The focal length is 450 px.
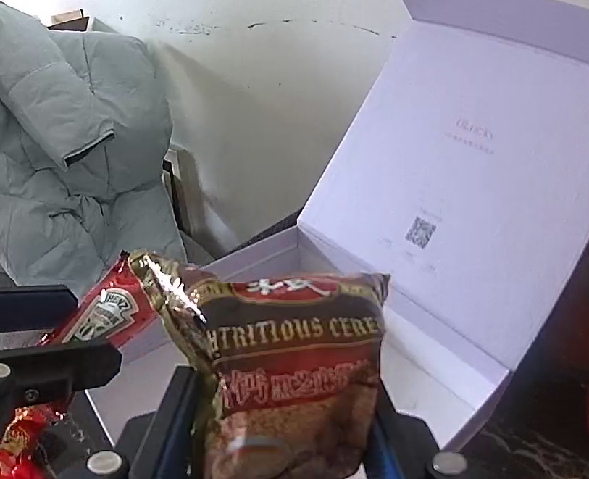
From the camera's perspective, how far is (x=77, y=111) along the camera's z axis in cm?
67.8

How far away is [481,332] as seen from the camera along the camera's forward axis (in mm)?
274

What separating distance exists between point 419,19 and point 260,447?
0.39m

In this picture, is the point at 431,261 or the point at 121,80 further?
the point at 121,80

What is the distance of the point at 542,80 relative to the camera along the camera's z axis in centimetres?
28.3

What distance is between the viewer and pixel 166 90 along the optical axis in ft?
2.82

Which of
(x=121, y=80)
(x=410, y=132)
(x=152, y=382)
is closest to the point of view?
(x=152, y=382)

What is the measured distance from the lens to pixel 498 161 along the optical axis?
0.29m

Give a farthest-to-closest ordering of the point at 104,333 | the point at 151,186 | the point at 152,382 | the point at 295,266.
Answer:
the point at 151,186 → the point at 295,266 → the point at 152,382 → the point at 104,333

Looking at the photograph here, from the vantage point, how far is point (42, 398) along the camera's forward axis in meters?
0.12

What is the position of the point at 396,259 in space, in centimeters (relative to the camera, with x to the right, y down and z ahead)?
(7.6, 1.5, 32.7)

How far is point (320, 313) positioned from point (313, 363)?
0.01 meters

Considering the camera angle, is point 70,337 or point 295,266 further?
point 295,266

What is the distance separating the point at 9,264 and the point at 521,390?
0.71 metres

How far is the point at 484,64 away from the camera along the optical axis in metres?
0.32

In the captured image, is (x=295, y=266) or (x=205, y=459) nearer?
(x=205, y=459)

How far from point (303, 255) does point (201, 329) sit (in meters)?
0.31

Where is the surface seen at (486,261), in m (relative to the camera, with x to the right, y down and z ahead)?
(0.131, 0.014, 0.284)

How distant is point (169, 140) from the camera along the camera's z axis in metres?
0.85

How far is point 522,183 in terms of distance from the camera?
0.28m

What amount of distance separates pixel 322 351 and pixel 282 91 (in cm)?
61.0

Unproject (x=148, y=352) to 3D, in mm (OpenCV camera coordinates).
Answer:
(-119, 92, 343)

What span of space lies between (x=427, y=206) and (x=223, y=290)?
24.8cm
